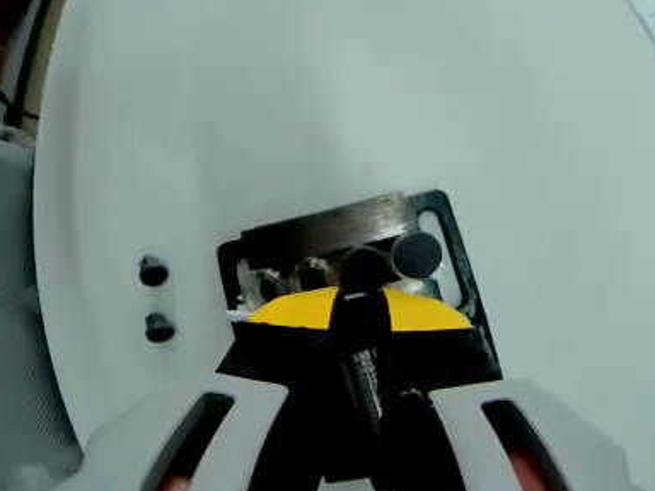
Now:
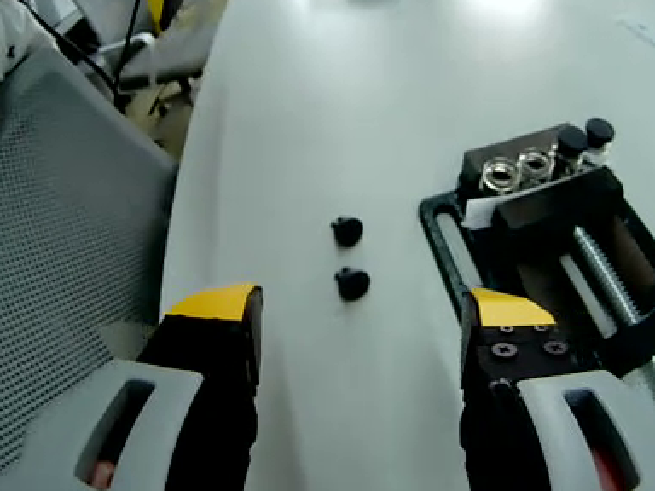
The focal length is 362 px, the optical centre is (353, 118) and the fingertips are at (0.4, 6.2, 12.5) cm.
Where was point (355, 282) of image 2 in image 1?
[158, 332]
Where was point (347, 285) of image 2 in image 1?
[151, 334]
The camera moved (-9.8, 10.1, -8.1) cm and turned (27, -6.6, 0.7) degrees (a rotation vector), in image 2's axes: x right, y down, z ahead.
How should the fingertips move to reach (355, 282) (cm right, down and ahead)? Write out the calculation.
In image 1: (158, 332)
Lens distortion: too large to triangulate
Depth ≈ 17.9 cm
Right of the camera ≈ 0.1 cm
Down from the camera ≈ 8.7 cm
Offset = (right, down, depth) − fingertips = (0.1, 8.7, 17.9) − (0.4, 6.2, 12.5) = (-0.3, 2.5, 5.4) cm
If I closed now, would that point be between the fingertips? no
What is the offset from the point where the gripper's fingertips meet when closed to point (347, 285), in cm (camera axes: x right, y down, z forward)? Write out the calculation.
In image 1: (151, 334)
Lens distortion: too large to triangulate
Depth ≈ 17.8 cm
Right of the camera ≈ -0.4 cm
Down from the camera ≈ 8.8 cm
Offset = (right, down, depth) − fingertips = (-0.4, 8.8, 17.8) − (0.4, 6.2, 12.5) = (-0.8, 2.6, 5.3) cm
If I closed now, would that point be between the fingertips? no
